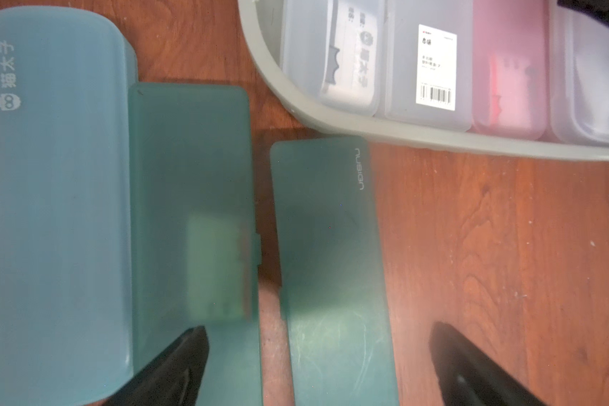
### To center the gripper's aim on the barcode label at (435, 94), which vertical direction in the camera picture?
up

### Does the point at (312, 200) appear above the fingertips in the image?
yes

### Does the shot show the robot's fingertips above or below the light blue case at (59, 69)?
below

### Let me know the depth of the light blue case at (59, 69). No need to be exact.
approx. 14 cm

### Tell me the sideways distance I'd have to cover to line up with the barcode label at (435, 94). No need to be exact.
8 cm right

